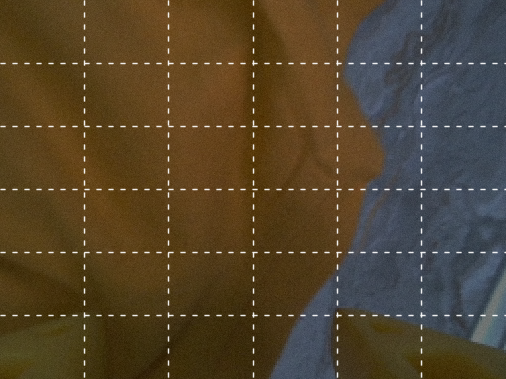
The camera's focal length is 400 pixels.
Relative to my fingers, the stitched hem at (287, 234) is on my right.
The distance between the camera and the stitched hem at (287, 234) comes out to 0.12 m.
